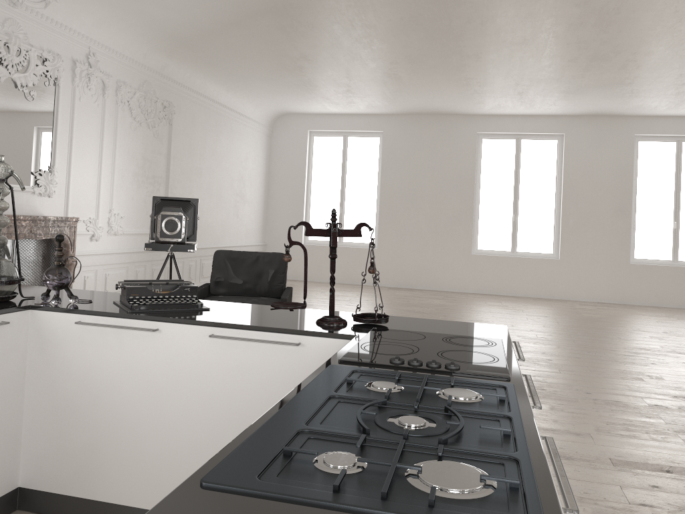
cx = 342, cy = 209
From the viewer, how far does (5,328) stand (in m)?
2.45

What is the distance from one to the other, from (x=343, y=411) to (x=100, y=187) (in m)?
7.12

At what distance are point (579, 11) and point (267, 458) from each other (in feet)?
22.2

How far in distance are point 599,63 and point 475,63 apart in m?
1.74

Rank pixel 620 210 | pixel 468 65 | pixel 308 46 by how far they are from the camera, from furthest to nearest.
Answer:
pixel 620 210, pixel 468 65, pixel 308 46

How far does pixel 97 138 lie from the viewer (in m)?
7.60

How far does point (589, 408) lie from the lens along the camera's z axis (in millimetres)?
4513

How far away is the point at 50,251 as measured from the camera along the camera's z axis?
21.4 feet

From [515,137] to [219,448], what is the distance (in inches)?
450

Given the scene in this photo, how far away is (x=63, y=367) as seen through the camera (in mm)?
2529

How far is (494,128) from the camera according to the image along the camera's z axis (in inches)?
498

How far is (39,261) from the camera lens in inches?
256

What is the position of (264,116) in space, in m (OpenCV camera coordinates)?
(-1.73, -2.06, 13.12)

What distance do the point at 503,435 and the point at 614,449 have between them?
2985 millimetres

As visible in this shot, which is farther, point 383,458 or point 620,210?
point 620,210

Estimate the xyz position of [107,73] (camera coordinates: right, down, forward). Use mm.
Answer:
(-3060, -1766, 7697)

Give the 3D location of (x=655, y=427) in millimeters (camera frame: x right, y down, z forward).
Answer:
(2194, 1523, 4139)

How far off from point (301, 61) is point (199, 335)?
7397 millimetres

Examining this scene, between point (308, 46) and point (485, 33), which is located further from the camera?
point (308, 46)

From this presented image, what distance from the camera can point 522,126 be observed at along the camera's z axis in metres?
12.5

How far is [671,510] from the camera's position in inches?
113

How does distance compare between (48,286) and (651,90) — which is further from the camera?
(651,90)

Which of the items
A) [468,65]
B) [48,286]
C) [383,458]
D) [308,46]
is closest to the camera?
[383,458]
